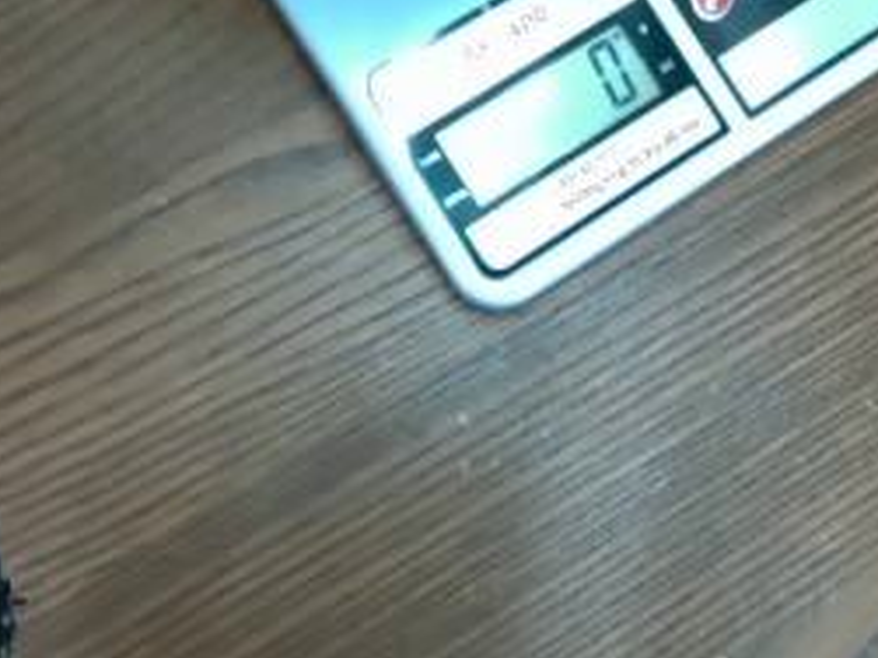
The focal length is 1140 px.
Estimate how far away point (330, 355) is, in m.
0.263
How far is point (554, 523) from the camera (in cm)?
26.0
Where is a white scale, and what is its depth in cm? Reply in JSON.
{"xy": [585, 8], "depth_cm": 26.7}
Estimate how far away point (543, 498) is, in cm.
26.1
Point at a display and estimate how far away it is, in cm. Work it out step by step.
Pixel: (596, 85)
Edges: (458, 171), (642, 55)
Size in the image = sqrt((642 - 458)**2 + (171 - 55)**2) = 218 px
True size ~ 5.1 cm
Depth = focal length * true size / size in the image = 1140 * 5.1 / 218 = 26.7 cm
